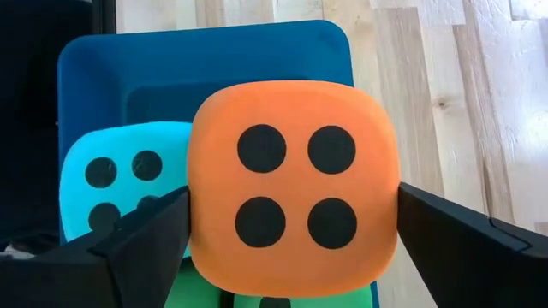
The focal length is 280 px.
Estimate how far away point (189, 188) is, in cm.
9.9
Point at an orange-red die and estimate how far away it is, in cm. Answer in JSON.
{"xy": [293, 188], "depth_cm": 9.6}
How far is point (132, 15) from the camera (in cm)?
24.9
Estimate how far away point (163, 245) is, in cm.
8.1
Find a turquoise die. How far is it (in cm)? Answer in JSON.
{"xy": [114, 175], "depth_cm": 15.1}
